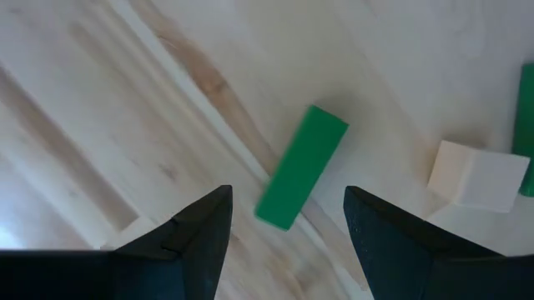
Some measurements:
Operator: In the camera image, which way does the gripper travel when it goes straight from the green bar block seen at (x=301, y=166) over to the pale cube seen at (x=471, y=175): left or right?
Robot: Right
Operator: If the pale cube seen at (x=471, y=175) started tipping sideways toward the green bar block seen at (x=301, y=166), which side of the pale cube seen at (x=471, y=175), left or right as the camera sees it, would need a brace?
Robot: Left
